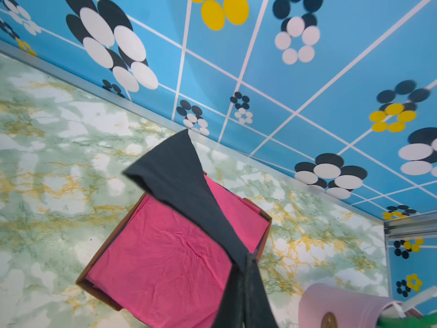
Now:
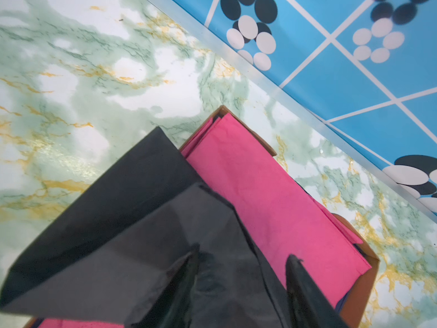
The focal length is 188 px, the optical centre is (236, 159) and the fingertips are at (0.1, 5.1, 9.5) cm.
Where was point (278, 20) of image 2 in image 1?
[203, 113]
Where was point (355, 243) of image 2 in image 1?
[258, 213]
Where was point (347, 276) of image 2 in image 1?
[258, 232]
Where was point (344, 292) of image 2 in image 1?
[258, 242]
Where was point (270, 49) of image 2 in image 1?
[205, 125]
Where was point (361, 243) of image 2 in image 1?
[262, 211]
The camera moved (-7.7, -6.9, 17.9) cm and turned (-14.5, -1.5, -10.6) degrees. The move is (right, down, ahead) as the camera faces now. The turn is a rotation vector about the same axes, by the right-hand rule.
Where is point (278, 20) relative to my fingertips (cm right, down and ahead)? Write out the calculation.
In image 1: (203, 113)
Lens distortion: small
Corrected for the turn = (203, 113) rotated by (14.5, 1.5, 10.6) degrees = (219, 53)
Shift in x = 219 - 278 = -59 px
Pixels from centre = 219 - 236 = -17 px
Depth = (focal length * move right - pixels from centre * move ahead) / shift = (188 * (-7.7) - (-17) * 17.9) / (-59) = (-1447.6 - (-304.3)) / (-59) = -1143.3 / (-59) = 19.4 cm
Right of the camera ≈ 4.3 cm
Down from the camera ≈ -13.4 cm
Offset = (right, down, depth) - fingertips = (4.3, -13.4, 19.4) - (0.1, 5.1, 9.5) = (4.2, -18.5, 9.9) cm
Is that point where the fingertips would close? no
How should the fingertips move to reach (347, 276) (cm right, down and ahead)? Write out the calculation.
In image 1: (258, 232)
Lens distortion: small
Corrected for the turn = (258, 232) rotated by (14.5, 1.5, 10.6) degrees = (253, 185)
Shift in x = 253 - 347 = -94 px
Pixels from centre = 253 - 236 = 17 px
Depth = (focal length * move right - pixels from centre * move ahead) / shift = (188 * (-7.7) - 17 * 17.9) / (-94) = (-1447.6 - 304.3) / (-94) = -1751.9 / (-94) = 18.6 cm
Right of the camera ≈ 10.9 cm
Down from the camera ≈ 10.9 cm
Offset = (right, down, depth) - fingertips = (10.9, 10.9, 18.6) - (0.1, 5.1, 9.5) = (10.8, 5.8, 9.1) cm
Is that point where the fingertips would close? no
